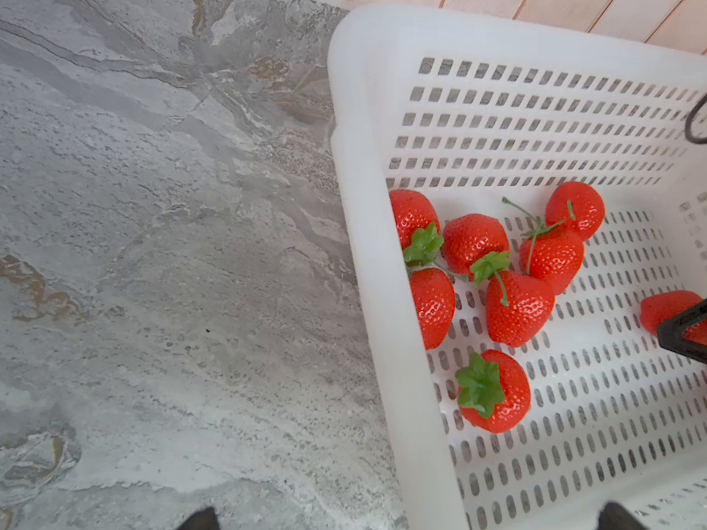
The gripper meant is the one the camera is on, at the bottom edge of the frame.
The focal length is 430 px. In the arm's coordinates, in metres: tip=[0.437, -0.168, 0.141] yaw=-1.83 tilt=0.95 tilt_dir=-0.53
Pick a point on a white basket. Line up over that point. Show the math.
White basket: at (483, 108)
Where the gripper would land: (314, 507)
Error right in the picture ≈ 0.061 m
Error up in the picture ≈ 0.182 m
Picture right, in the arm's axes = (cos(yaw), sin(yaw)) = (cos(-1.83), sin(-1.83)) = (-0.256, -0.967)
Picture up, in the arm's axes = (-sin(yaw), cos(yaw)) = (0.967, -0.256)
Move = error right × picture right + error up × picture up = 0.061 × (-0.256, -0.967) + 0.182 × (0.967, -0.256) = (0.160, -0.106) m
Target = tip + move = (0.437, -0.168) + (0.160, -0.106) = (0.597, -0.274) m
Distance to move = √(0.160² + (-0.106)²) = 0.192 m
Lined up before the move (within 0.02 m)? 0.192 ≥ 0.02, so no
